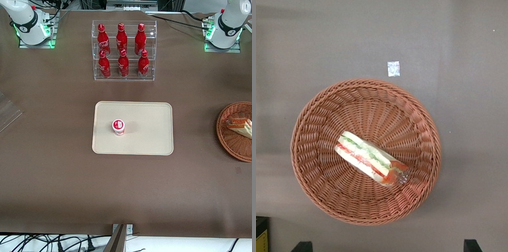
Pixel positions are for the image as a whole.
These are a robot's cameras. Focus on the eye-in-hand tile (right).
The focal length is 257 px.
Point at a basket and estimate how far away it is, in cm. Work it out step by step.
Position in the image: (317, 186)
Endpoints: (290, 151), (440, 151)
Size in pixels = 440 - 290 = 150 px
Real size: about 29.4 cm
Distance from the camera = focal length * real size / size in pixels = 257 * 29.4 / 150 = 50.4 cm
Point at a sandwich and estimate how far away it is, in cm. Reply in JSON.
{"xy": [371, 159], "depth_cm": 46.7}
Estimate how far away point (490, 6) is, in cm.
51.0
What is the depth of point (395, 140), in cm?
54.2
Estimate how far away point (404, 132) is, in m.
0.539
